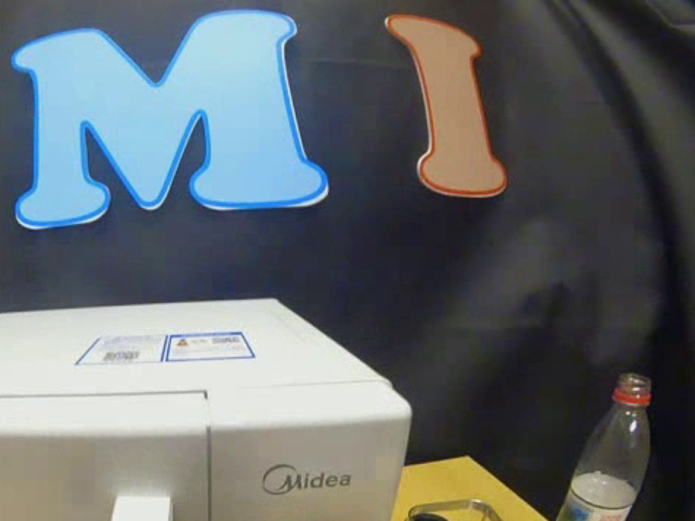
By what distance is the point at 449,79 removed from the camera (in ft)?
1.947

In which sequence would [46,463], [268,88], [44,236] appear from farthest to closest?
1. [268,88]
2. [44,236]
3. [46,463]

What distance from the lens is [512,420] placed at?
0.588 m

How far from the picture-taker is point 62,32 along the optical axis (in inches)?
18.61

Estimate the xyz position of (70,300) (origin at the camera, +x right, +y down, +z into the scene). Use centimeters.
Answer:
(-30.4, 4.3, 46.8)

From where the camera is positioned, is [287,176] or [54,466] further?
[287,176]

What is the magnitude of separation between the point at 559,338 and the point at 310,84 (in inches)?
18.06

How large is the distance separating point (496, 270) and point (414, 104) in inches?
9.63

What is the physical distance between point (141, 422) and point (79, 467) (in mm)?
28

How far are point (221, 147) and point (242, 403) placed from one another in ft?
1.413

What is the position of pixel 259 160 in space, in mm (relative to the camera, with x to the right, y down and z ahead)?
(-89, -129, 524)

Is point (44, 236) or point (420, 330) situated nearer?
point (44, 236)

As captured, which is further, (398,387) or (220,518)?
(398,387)

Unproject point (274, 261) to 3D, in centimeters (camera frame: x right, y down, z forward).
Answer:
(-8.0, 0.1, 52.9)

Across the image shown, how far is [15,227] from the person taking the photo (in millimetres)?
453

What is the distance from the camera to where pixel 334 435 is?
14.2 centimetres

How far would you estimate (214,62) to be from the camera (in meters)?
0.516

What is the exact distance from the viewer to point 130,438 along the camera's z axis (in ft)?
0.400

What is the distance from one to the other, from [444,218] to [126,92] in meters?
0.400

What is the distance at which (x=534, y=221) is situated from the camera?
23.64 inches

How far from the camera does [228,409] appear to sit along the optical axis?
0.138 meters

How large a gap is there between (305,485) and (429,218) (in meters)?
0.472

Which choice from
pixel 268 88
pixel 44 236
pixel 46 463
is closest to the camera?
pixel 46 463
